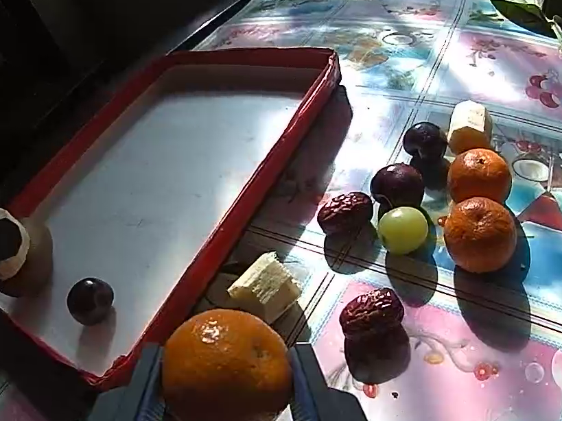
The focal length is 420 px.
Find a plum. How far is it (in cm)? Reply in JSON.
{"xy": [90, 302], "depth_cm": 22.7}
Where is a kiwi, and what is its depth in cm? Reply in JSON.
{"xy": [34, 256], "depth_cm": 26.4}
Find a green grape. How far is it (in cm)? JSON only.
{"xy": [403, 230], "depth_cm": 19.3}
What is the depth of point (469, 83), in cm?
26.6
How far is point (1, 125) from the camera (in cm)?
145.5
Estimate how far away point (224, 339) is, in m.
0.103
